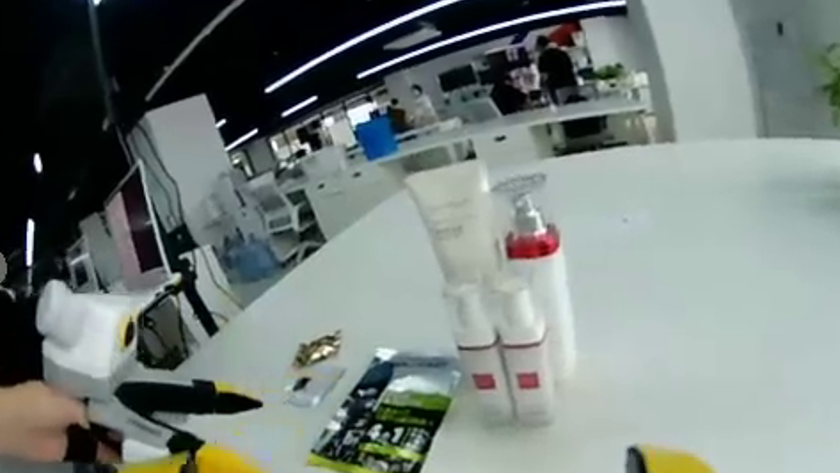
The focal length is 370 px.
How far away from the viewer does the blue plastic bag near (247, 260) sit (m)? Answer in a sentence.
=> The camera is separated from the blue plastic bag near (247, 260) by 3.553 meters.
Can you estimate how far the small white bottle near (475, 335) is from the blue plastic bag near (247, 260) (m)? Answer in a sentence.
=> The distance from the blue plastic bag near (247, 260) to the small white bottle near (475, 335) is 3.753 meters.
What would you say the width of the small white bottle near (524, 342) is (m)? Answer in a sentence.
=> To grasp the small white bottle near (524, 342), the gripper must open about 0.031 meters.
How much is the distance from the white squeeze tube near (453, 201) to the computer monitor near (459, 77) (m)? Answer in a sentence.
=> Between the white squeeze tube near (453, 201) and the computer monitor near (459, 77), the distance is 5.439 meters.
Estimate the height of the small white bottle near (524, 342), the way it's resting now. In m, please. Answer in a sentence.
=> The small white bottle near (524, 342) rises 0.110 meters from the work surface.
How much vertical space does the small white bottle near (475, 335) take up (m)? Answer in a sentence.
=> As it sits, the small white bottle near (475, 335) is 0.117 meters tall.
